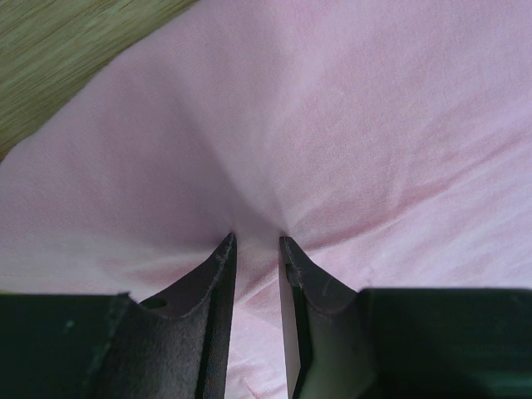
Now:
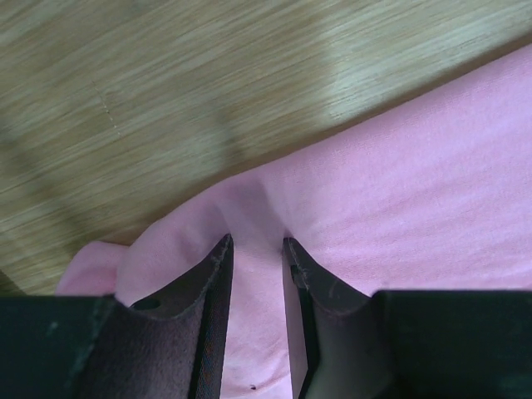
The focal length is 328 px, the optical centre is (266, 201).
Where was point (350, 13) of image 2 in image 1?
out of view
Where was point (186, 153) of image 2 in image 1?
out of view
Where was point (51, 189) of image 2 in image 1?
out of view
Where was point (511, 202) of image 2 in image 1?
out of view
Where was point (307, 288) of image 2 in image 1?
on the gripper
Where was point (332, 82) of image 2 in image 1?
out of view
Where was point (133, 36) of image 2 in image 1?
out of view
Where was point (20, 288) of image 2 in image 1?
out of view
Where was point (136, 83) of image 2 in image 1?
out of view
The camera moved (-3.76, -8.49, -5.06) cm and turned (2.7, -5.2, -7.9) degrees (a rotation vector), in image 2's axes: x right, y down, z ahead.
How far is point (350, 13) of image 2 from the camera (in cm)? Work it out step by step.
In image 1: out of view, so can't triangulate
Depth ~ 10.5 cm
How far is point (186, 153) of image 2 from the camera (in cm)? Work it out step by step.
In image 1: out of view, so can't triangulate
Depth ~ 13.3 cm
